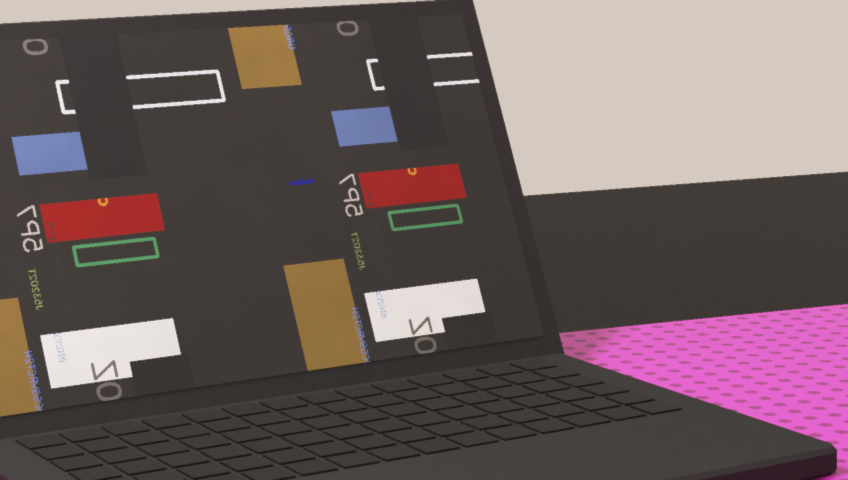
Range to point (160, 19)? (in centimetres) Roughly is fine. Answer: 102
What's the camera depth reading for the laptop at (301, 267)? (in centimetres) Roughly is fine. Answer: 102
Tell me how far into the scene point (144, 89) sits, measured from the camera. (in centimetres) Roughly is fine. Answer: 101
